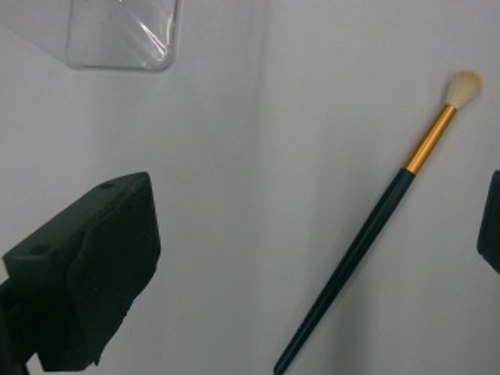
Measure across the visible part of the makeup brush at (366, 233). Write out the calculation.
Real size: about 16.8 cm
Opposite edges: (274, 372), (473, 73)
Size in the image = sqrt((473 - 274)^2 + (372 - 73)^2) = 359 px
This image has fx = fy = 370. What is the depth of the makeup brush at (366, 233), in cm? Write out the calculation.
Depth = focal length * real size / size in the image = 370 * 16.8 / 359 = 17.3 cm
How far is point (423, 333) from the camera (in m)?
0.17
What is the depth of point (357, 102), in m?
0.18
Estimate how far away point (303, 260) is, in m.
0.17
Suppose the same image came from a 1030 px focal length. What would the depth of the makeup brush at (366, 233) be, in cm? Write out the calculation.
Depth = focal length * real size / size in the image = 1030 * 16.8 / 359 = 48.2 cm
